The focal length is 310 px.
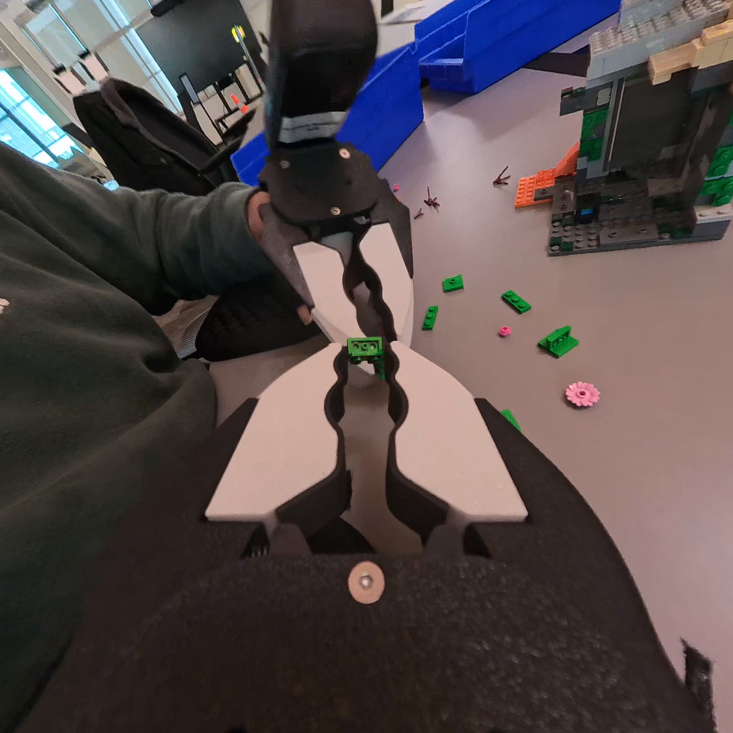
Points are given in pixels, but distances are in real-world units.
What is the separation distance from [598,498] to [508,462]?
109 millimetres

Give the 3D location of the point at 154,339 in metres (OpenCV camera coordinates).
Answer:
(-0.214, -0.028, 0.311)

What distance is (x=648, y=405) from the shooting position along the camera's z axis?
15.9 cm

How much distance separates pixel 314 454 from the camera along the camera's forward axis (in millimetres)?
76

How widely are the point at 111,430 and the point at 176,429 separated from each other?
0.039m

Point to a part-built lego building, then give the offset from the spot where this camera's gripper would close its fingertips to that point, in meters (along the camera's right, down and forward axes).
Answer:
(642, 150), offset (0.224, -0.166, 0.105)

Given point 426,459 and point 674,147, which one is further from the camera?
point 674,147

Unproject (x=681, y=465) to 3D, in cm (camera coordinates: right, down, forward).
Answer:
(14.4, 4.5, 14.0)

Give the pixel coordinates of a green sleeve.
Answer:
(99, 257)

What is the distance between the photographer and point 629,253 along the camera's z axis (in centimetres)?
22.0

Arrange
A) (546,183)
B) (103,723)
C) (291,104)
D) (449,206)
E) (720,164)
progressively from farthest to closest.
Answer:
(449,206), (546,183), (720,164), (291,104), (103,723)

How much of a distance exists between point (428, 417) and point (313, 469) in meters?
0.035

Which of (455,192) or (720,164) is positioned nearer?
(720,164)

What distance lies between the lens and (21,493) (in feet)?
0.521

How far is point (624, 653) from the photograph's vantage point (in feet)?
0.148

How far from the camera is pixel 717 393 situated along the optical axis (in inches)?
5.94

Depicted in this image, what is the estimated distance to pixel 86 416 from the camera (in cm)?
20.4

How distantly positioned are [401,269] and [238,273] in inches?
8.98

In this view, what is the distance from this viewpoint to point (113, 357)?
9.34 inches
